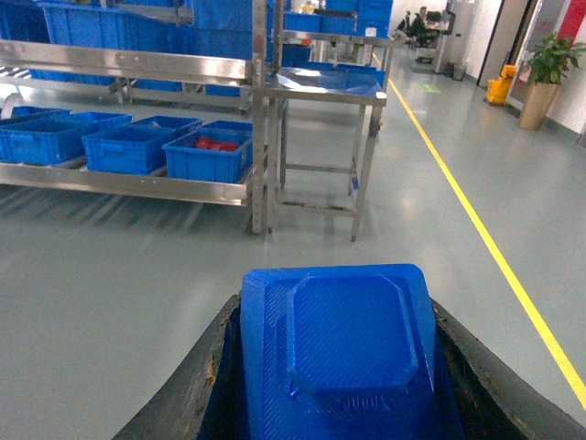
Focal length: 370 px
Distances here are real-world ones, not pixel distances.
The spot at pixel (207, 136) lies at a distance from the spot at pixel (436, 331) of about 2.21m.
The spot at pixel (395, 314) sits 0.08m from the camera.
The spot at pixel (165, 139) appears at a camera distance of 1.94m.
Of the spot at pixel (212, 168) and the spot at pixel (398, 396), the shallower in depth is the spot at pixel (398, 396).
